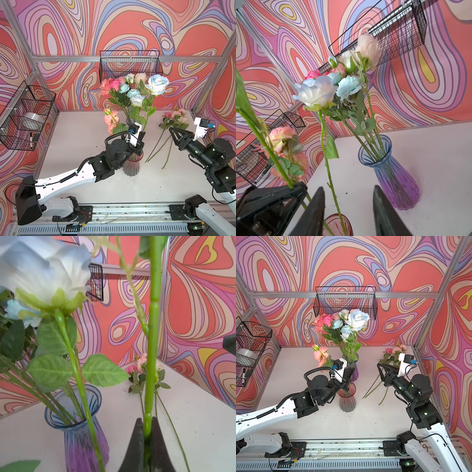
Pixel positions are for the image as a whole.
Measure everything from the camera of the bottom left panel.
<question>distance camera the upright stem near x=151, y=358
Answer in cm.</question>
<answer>Estimated at 6.5 cm.</answer>
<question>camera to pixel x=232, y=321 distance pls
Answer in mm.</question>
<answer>Roughly 438 mm.</answer>
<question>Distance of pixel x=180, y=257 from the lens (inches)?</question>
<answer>It's about 22.2 in away.</answer>
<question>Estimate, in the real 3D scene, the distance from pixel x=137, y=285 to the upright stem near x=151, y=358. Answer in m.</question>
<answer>They're about 0.675 m apart.</answer>
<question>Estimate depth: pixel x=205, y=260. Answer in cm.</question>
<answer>It's about 47.3 cm away.</answer>
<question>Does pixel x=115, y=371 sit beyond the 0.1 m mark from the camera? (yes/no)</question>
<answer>Yes.</answer>
